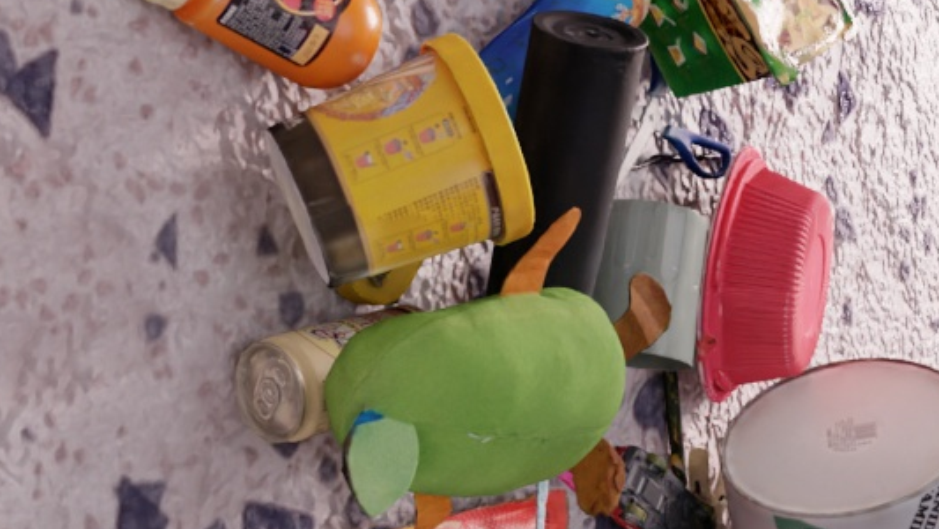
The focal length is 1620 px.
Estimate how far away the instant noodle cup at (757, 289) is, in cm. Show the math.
Opposite edges: (754, 149), (714, 401)
Physical span ≈ 18.7 cm
Span in the image = √((754 − 714)² + (401 − 149)²) = 255 px
Depth = focal length × physical span ÷ span in the image = 1620 × 18.7 ÷ 255 = 118.8 cm
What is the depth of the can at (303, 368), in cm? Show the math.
Opposite edges: (240, 352), (413, 309)
Physical span ≈ 9.9 cm
Span in the image = √((413 − 240)² + (352 − 309)²) = 178 px
Depth = focal length × physical span ÷ span in the image = 1620 × 9.9 ÷ 178 = 90.1 cm
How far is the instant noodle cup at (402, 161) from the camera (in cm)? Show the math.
Opposite edges: (290, 213), (514, 130)
Physical span ≈ 12.9 cm
Span in the image = √((514 − 290)² + (213 − 130)²) = 239 px
Depth = focal length × physical span ÷ span in the image = 1620 × 12.9 ÷ 239 = 87.4 cm
